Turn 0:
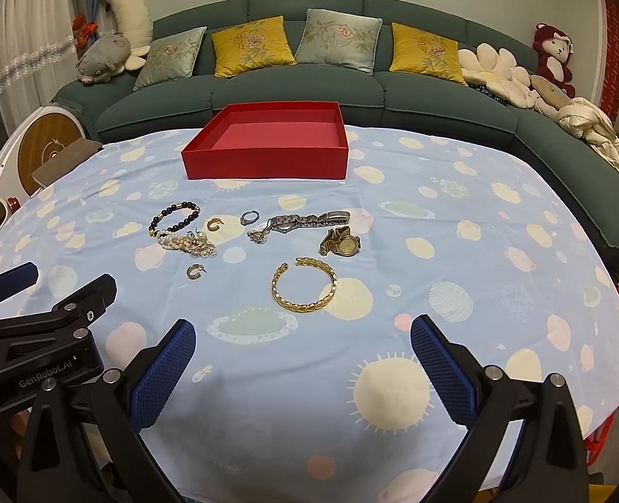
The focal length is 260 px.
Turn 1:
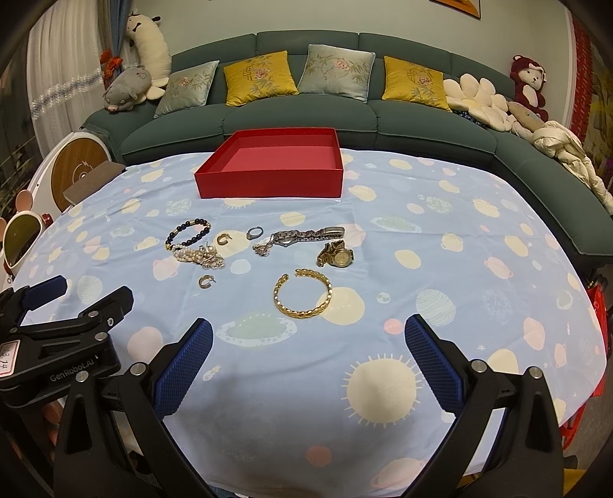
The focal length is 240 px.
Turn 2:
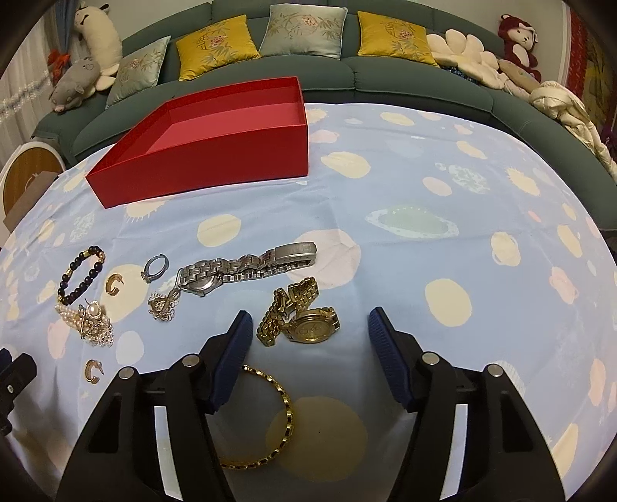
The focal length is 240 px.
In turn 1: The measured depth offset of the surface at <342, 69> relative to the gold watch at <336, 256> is 31.0 inches.
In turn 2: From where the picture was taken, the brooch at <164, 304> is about 5.1 inches away.
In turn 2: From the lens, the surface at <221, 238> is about 6.4 inches away.
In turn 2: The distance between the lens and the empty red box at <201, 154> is 6.8 inches.
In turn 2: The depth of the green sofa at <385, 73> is 27.1 inches.
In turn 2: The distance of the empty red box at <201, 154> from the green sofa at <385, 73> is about 34.5 inches.
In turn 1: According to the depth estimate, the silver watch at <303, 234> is 11.8 inches from the camera.
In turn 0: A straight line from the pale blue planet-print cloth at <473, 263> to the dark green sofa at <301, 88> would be 37.1 inches long.
